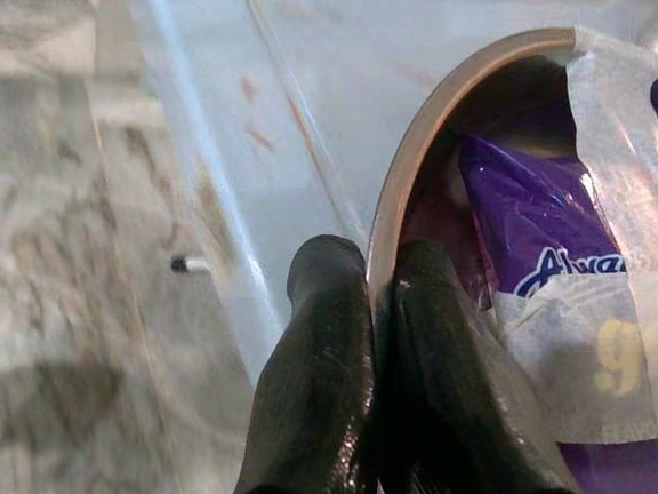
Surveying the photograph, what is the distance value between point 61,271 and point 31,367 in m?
0.16

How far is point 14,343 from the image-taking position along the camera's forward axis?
28.87 inches

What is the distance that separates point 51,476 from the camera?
26.86 inches

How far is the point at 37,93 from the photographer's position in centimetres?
89.7

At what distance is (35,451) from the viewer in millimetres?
688

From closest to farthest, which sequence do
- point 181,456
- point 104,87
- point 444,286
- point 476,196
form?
point 444,286, point 476,196, point 181,456, point 104,87

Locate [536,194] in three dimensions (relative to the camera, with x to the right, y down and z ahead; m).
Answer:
(0.051, -0.013, 0.113)

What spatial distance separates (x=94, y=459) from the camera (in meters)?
0.71

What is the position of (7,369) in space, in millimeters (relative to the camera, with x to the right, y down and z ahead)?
(-486, 186, 716)

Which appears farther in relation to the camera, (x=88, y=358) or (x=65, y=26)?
(x=65, y=26)

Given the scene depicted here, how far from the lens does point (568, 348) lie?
9.6cm

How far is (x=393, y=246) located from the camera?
8.4 centimetres

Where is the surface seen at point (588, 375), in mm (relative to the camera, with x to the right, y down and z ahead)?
(54, 27, 95)

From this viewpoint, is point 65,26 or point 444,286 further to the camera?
point 65,26

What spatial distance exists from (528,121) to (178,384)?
77.2 cm

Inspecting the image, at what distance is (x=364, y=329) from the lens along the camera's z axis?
0.07 meters

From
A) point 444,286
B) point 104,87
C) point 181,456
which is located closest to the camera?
point 444,286

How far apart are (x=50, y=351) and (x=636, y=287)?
83.4 cm

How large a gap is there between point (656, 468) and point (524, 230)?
0.184 feet

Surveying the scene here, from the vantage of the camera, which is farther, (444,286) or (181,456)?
(181,456)

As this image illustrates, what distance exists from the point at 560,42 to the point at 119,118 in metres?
0.97

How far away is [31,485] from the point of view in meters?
0.67

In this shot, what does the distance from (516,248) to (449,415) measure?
0.06m
